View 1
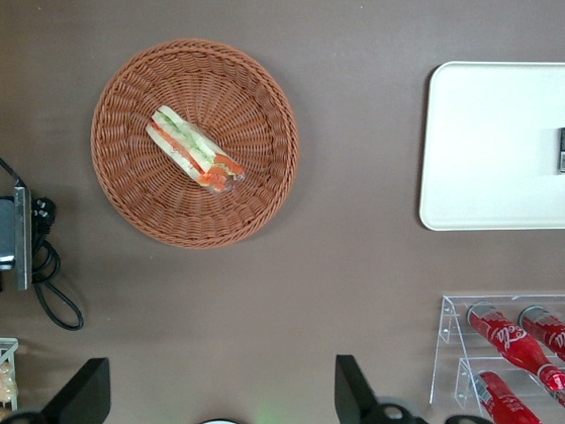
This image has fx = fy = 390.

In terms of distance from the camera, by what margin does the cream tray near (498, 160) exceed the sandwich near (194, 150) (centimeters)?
13.8 centimetres
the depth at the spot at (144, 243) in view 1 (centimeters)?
63.8 centimetres
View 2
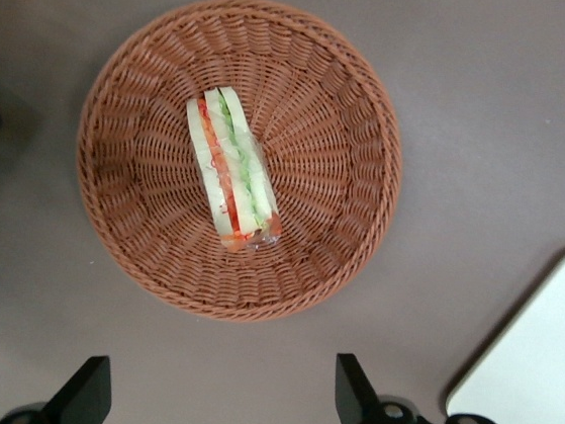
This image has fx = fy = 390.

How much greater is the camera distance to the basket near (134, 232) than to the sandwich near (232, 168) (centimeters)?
7.9 centimetres
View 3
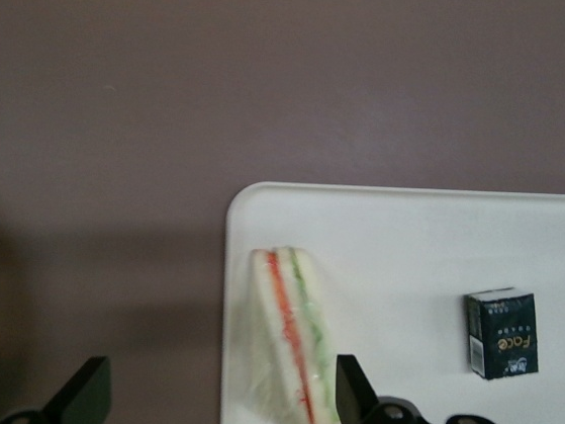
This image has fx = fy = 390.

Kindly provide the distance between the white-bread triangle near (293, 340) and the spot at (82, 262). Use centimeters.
19.7 centimetres
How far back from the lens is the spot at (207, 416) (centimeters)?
36.0 centimetres
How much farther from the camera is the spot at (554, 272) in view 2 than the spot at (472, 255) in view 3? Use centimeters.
6.5 centimetres
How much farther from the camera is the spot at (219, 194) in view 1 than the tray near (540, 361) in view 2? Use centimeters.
14.0 centimetres
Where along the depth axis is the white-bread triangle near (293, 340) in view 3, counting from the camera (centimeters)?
29.2 centimetres
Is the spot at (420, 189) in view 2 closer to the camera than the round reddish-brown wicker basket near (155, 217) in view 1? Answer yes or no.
Yes
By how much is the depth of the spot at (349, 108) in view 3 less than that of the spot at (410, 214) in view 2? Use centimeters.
6.9 centimetres
